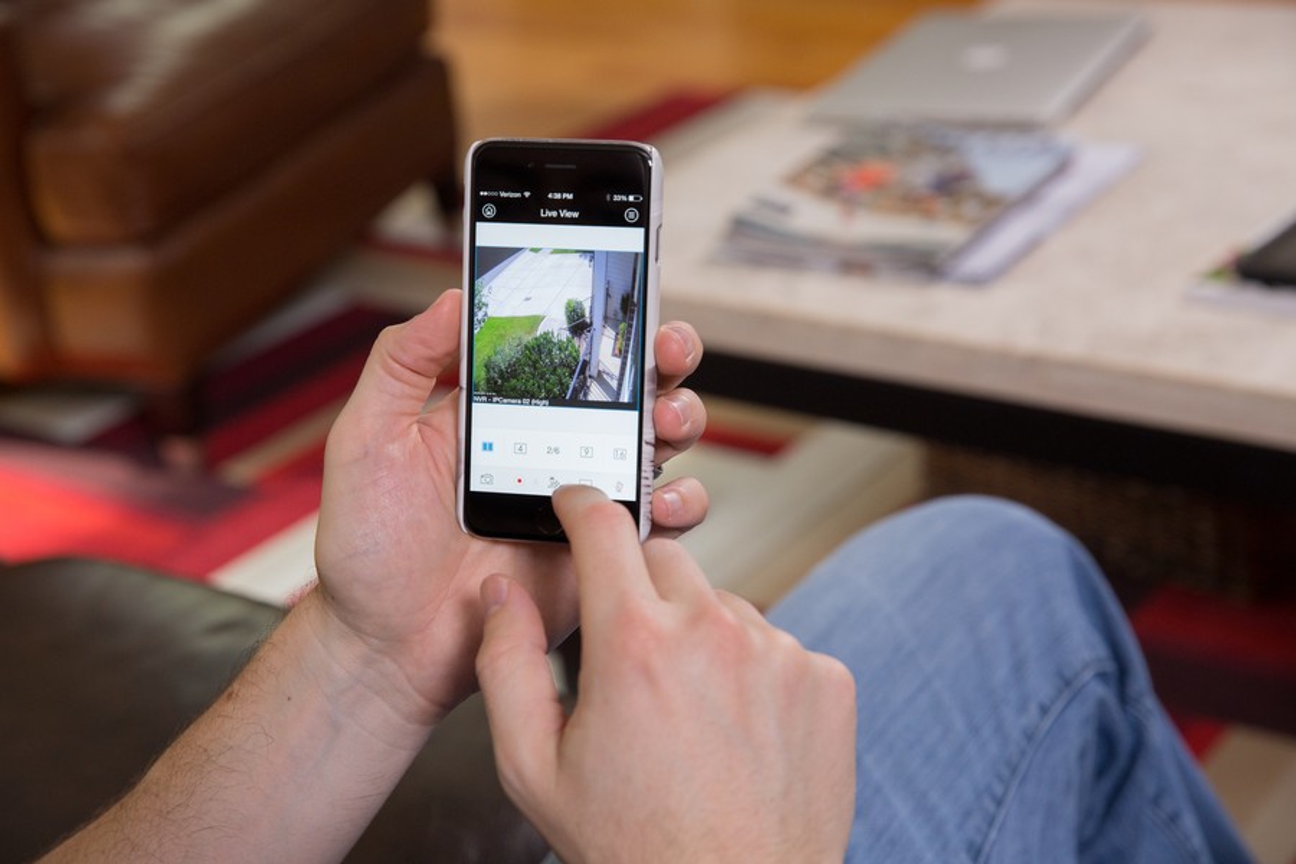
- the silver laptop z distance from camera (feet): 5.8
- the magazine near 893,196 z distance from camera (feet): 5.0
- point 61,483 z distance from camera (feet): 6.4
- the smartphone z distance from camera (feet): 3.0
- point 42,630 z distance from camera (feet): 3.5
- point 52,488 z distance from camera (feet): 6.4
- depth reading for point 1158,36 (feet): 6.2
